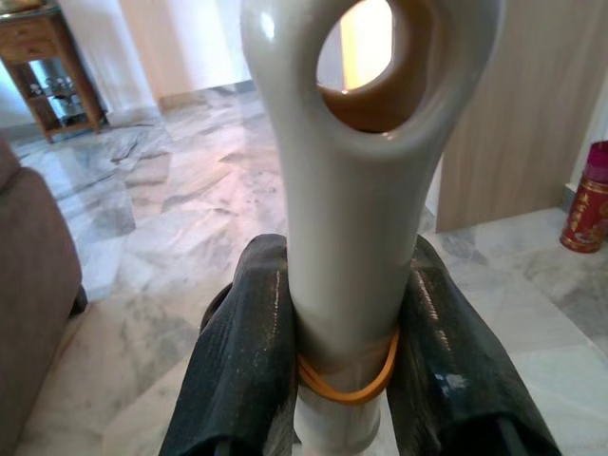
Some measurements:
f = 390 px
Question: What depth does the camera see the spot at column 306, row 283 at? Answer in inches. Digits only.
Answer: 2.4

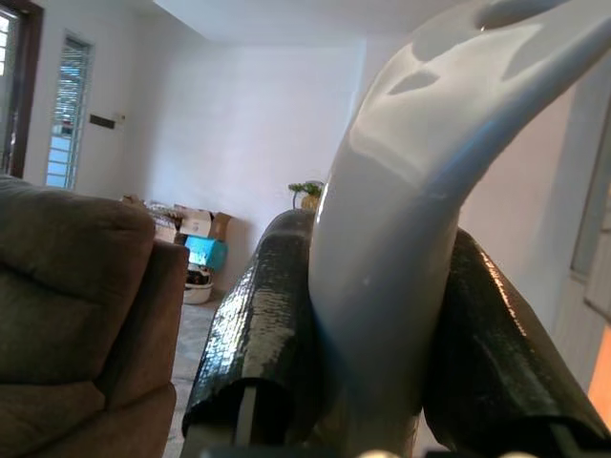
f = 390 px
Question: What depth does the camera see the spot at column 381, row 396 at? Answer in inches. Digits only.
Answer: 2.5

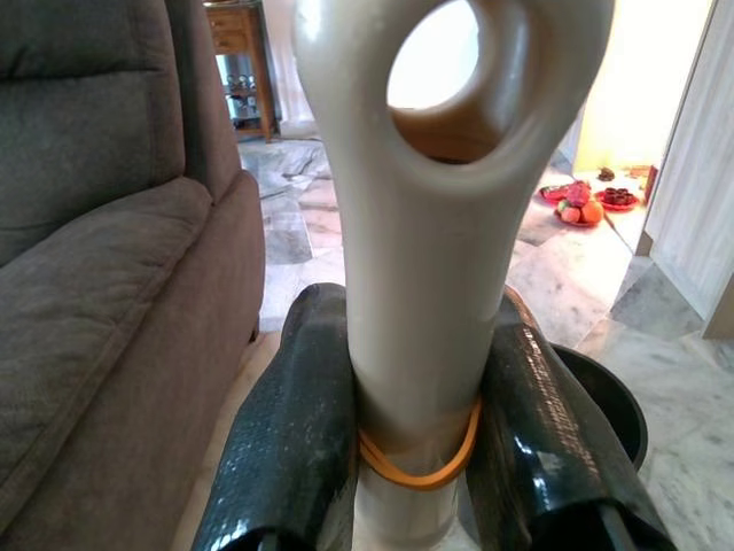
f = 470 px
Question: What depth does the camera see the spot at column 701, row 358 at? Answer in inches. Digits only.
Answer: 44.1

